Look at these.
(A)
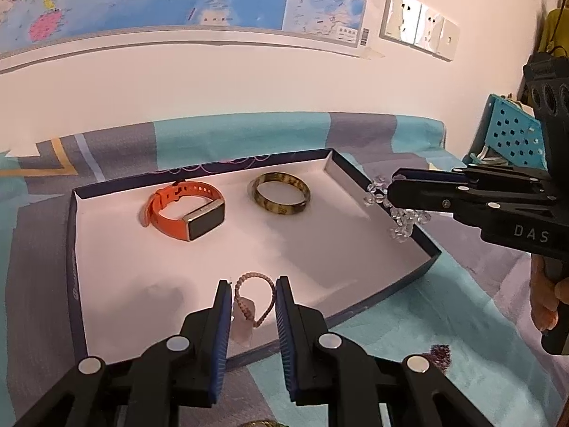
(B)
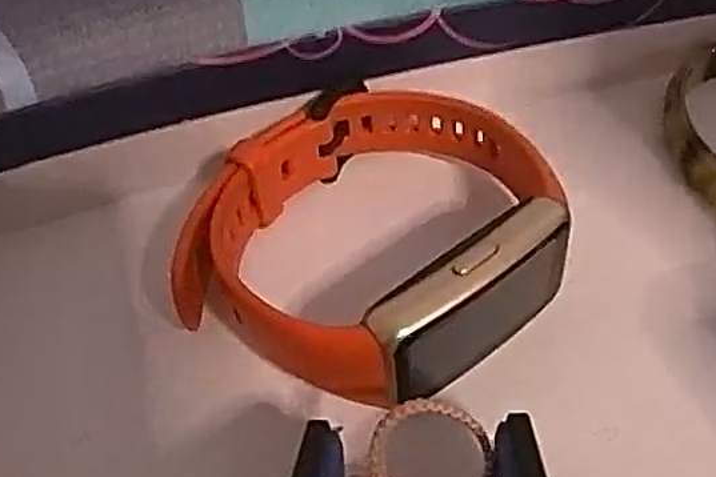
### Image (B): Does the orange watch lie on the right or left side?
right

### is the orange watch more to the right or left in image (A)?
left

